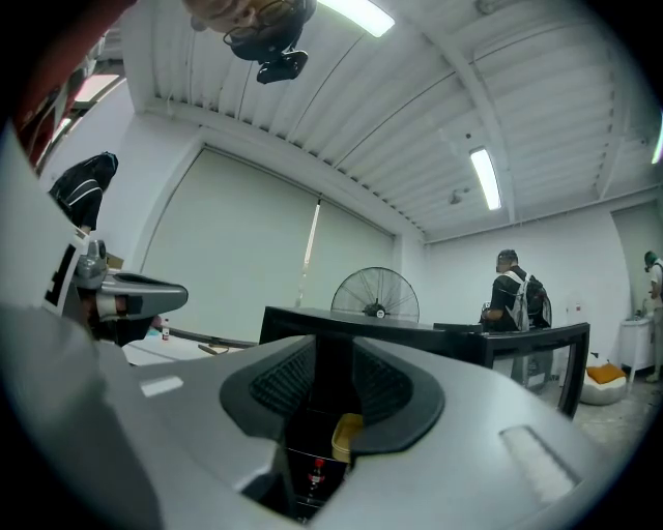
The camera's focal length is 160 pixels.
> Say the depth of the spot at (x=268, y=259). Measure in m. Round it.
1.74 m
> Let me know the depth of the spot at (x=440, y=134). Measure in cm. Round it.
122 cm
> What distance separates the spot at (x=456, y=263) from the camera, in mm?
2803 mm
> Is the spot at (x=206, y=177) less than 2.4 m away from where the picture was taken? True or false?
True
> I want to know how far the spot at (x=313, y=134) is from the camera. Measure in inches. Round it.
61 in
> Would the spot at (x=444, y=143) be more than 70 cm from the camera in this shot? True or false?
True
